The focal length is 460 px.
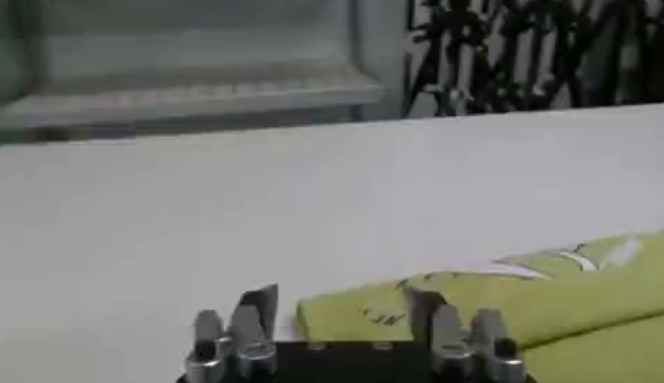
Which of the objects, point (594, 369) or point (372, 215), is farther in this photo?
point (372, 215)

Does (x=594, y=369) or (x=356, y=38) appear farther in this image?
(x=356, y=38)

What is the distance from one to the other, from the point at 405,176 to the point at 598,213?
17.8cm

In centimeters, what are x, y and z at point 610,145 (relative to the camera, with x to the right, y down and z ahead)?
(33.3, -5.5, 55.6)

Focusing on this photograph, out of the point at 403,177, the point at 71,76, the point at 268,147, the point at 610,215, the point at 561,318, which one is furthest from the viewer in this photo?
the point at 71,76

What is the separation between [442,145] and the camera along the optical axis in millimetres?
563

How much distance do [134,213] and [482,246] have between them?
1.000ft

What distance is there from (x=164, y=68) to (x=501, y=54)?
963mm

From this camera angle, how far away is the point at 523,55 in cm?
132.3

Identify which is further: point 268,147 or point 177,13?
point 177,13

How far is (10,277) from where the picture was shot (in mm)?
324

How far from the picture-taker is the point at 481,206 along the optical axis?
1.377 ft

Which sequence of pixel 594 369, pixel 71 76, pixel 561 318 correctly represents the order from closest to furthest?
pixel 594 369, pixel 561 318, pixel 71 76

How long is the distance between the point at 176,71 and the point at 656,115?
110.9 centimetres

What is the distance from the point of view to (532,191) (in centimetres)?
44.8

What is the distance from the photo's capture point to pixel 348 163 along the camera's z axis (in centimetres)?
51.5

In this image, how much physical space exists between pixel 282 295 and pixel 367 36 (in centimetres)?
105.2

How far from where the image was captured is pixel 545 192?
44.5cm

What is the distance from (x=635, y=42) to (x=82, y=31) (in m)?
1.592

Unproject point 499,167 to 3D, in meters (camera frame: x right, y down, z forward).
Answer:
(0.180, -0.025, 0.499)

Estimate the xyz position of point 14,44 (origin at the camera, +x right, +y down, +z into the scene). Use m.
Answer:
(-0.825, -0.380, 1.137)

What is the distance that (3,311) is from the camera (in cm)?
29.0

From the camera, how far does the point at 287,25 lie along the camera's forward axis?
133.8 centimetres
